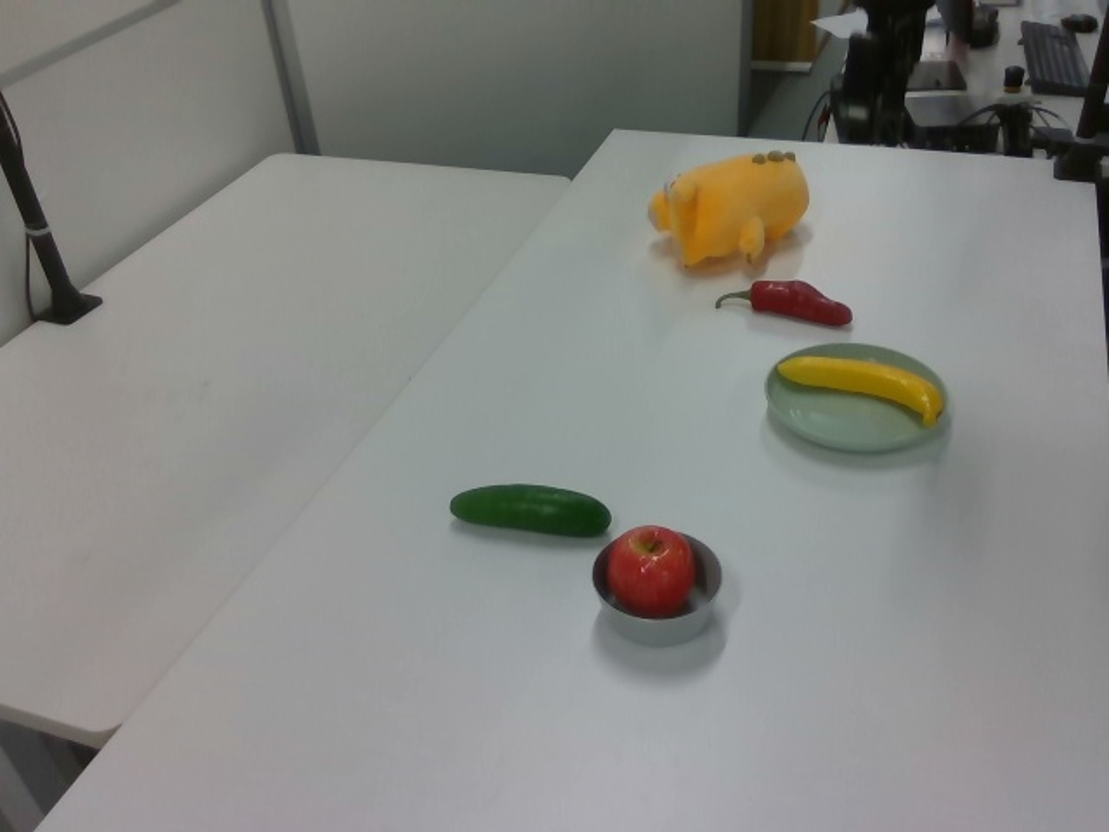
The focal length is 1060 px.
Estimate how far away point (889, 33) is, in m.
0.953
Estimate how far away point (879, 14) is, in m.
0.944
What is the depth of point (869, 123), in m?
0.987
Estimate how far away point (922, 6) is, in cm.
93.8
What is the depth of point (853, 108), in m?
0.980
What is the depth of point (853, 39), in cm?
93.7
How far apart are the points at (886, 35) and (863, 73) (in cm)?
4.3
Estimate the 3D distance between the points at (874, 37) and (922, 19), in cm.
12.5
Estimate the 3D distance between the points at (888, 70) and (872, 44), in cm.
4.4
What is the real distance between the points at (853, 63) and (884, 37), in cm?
3.8
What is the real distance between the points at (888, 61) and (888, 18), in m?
0.039
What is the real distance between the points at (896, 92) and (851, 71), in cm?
12.6
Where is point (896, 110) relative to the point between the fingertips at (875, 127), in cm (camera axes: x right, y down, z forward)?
2.8, -2.4, 2.4
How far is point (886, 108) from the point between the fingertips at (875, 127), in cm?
4.4
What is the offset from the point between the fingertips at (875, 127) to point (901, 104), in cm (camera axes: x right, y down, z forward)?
3.2, -2.8, 1.8
